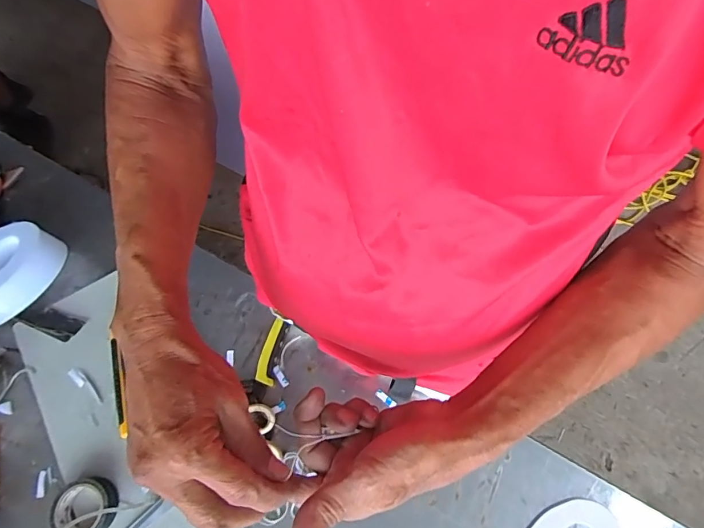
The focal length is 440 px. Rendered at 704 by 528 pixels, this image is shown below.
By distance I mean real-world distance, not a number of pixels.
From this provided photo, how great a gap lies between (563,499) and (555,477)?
20 millimetres

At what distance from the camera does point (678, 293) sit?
0.939 ft

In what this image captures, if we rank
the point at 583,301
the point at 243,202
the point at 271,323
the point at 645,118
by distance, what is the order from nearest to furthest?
the point at 645,118 → the point at 583,301 → the point at 243,202 → the point at 271,323

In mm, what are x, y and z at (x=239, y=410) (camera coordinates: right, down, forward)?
(-73, 96, 290)

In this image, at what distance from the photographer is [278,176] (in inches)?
12.01

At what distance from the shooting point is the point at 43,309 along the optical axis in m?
0.533

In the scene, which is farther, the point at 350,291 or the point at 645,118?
the point at 350,291

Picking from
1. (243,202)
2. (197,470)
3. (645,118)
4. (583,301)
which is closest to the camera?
(645,118)

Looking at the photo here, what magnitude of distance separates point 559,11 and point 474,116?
55 millimetres

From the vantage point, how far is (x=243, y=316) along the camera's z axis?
53.2cm

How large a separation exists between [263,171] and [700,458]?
54.49 inches

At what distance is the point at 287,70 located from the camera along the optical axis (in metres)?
0.236

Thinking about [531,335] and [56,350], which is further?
[56,350]

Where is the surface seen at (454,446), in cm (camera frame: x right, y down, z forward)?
(6.4, 11.3, 26.9)

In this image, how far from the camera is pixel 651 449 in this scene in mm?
1130

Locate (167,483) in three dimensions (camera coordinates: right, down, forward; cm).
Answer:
(-10.5, 12.6, 25.6)

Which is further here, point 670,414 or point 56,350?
point 670,414

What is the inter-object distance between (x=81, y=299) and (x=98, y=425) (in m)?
0.153

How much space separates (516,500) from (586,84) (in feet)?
1.391

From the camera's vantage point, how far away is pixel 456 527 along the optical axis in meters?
0.436

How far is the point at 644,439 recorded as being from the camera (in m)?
1.142

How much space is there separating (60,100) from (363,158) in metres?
1.807

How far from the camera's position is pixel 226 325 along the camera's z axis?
52.7 centimetres
